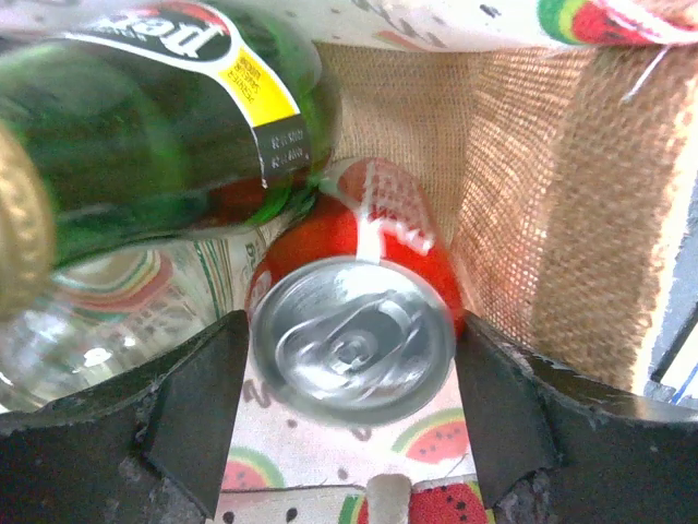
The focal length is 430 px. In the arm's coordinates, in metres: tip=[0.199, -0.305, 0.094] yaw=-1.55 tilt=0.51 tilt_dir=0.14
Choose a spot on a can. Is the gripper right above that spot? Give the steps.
Can: at (354, 305)
Going straight down, the gripper lands at: (348, 316)
Gap right in the picture ≈ 0.004 m
Gap up in the picture ≈ 0.023 m
Picture right, in the arm's axes = (cos(yaw), sin(yaw)) = (cos(-1.55), sin(-1.55)) = (0.021, -1.000)
Picture up, in the arm's axes = (-sin(yaw), cos(yaw)) = (1.000, 0.021)
Move = gap right × picture right + gap up × picture up = 0.004 × (0.021, -1.000) + 0.023 × (1.000, 0.021) = (0.023, -0.004) m
Target = tip + move = (0.199, -0.305) + (0.023, -0.004) = (0.222, -0.309) m
Length of the move = √(0.023² + (-0.004)²) = 0.023 m
Lined up (within 0.02 m)? 0.023 ≥ 0.02, so no
